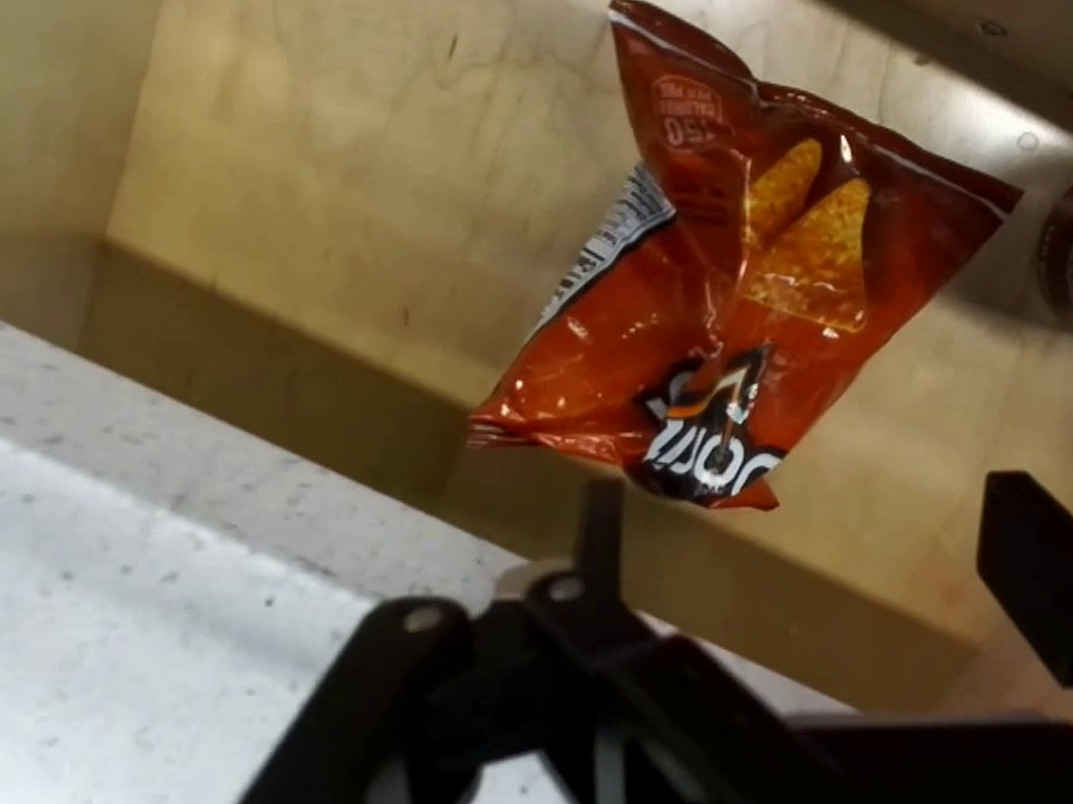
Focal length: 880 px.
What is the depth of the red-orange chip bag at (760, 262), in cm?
23.5
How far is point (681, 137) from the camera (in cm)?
21.5
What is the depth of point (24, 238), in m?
0.26
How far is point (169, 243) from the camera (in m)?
0.30
